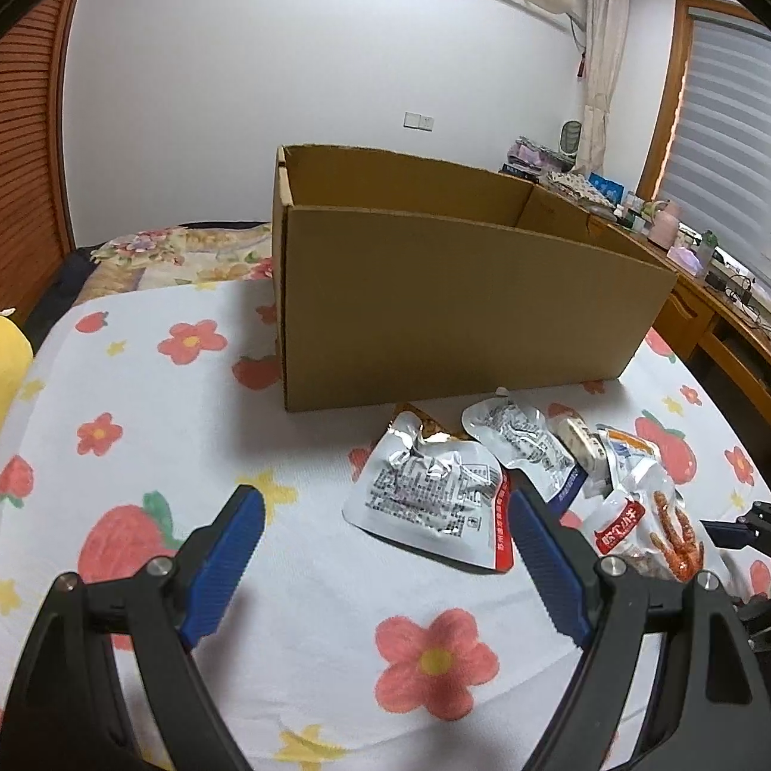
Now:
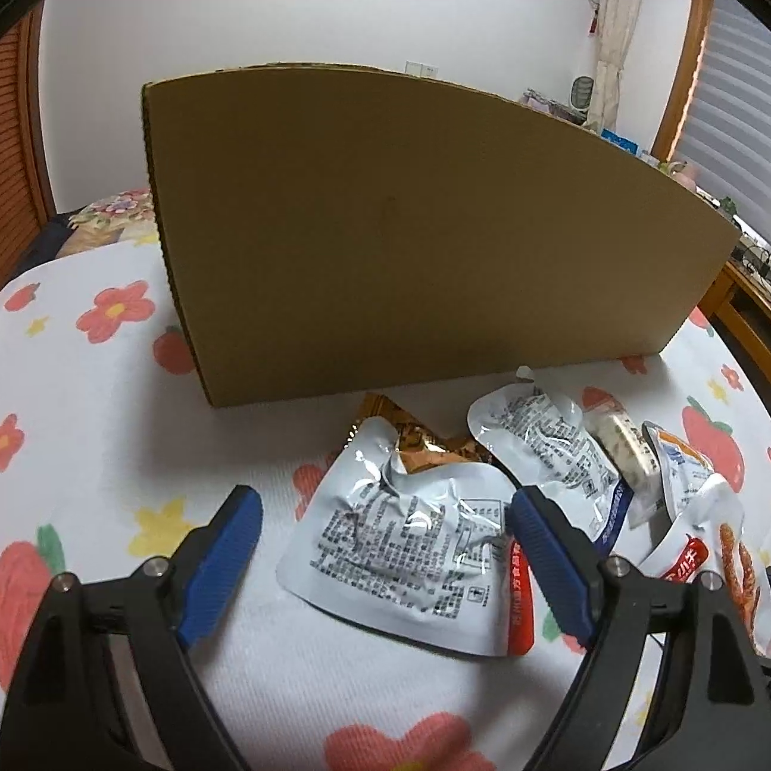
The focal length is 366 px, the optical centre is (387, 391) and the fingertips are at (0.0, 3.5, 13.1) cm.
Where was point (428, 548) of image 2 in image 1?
[442, 488]
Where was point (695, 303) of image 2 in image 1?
[643, 339]
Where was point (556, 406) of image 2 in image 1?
[524, 413]
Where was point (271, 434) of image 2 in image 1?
[331, 430]
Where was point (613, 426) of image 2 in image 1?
[567, 426]
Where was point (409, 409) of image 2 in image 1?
[426, 411]
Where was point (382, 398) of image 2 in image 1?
[408, 405]
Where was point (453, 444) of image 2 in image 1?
[454, 434]
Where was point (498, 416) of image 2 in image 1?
[482, 418]
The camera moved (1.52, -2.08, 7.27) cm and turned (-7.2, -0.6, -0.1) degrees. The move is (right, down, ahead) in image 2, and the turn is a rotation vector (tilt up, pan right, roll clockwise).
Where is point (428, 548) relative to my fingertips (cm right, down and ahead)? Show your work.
Match in image 1: (442, 488)
Lens distortion: small
Corrected for the turn = (442, 488) rotated by (7.2, 0.6, 0.1) degrees = (444, 440)
Disparity in y = 440 - 548 = -108 px
Pixels from centre = 440 - 391 = 49 px
Depth = (focal length × move down - pixels from centre × move ahead) / disparity = (366 × (-2.08) - 49 × 7.27) / (-108) = (-761.28 - 356.23) / (-108) = -1117.51 / (-108) = 10.3 cm
Right of the camera ≈ 1.2 cm
Down from the camera ≈ 4.8 cm
Offset = (right, down, depth) - fingertips = (1.2, 4.8, 10.3) - (0.0, 3.5, 13.1) = (1.2, 1.3, -2.8) cm
Would the fingertips close on that exact spot? maybe
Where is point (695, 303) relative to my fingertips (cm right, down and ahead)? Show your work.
Match in image 1: (643, 339)
Lens distortion: too large to triangulate
Depth ≈ 18.3 cm
Right of the camera ≈ 21.6 cm
Down from the camera ≈ -6.1 cm
Offset = (right, down, depth) - fingertips = (21.6, -6.1, 18.3) - (0.0, 3.5, 13.1) = (21.6, -9.6, 5.2) cm
Would the fingertips close on that exact spot? no
